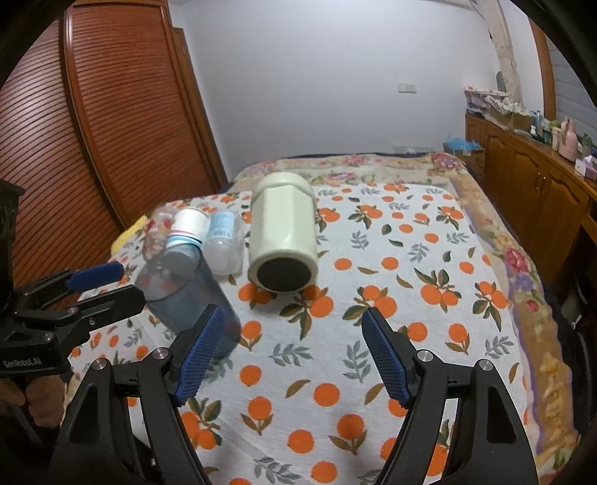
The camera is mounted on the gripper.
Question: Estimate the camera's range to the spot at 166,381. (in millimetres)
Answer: About 62 mm from the camera.

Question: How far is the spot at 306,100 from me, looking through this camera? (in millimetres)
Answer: Depth: 1810 mm.

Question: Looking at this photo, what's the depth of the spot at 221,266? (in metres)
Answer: About 0.285 m.

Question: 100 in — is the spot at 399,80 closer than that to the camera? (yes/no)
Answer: yes

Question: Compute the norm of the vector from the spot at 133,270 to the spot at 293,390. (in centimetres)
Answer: Somewhere around 35.6 cm.

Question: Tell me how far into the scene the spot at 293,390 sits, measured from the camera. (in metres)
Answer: About 0.167 m from the camera.

